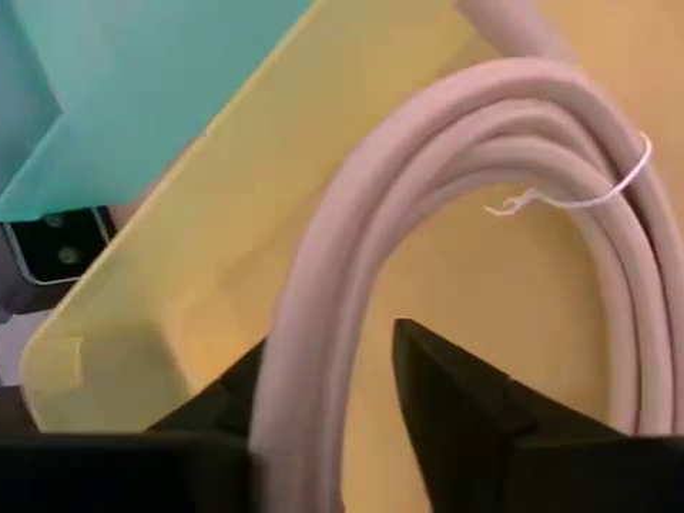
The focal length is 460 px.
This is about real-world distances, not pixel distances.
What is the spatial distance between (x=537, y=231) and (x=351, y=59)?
0.258 feet

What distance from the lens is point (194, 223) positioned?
0.151 m

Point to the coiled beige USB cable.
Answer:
(485, 257)

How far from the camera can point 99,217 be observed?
0.647ft

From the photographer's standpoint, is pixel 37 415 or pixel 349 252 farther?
pixel 37 415

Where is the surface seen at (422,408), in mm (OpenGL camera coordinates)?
(15, -28, -86)

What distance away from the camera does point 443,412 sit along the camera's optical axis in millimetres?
77

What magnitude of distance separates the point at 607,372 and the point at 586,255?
3.6 centimetres

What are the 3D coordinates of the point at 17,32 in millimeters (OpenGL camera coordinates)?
(-172, 120, -229)

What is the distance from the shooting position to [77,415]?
164mm

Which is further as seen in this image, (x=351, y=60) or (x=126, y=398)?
(x=126, y=398)

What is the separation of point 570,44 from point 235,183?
0.358 ft

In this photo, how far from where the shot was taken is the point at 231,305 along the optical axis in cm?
19.7

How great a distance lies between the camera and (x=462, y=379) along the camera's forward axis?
7.5 centimetres

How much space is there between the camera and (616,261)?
0.129 m

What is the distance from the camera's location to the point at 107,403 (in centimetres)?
17.5

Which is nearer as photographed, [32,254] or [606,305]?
[606,305]

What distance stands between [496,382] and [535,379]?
9.0 cm
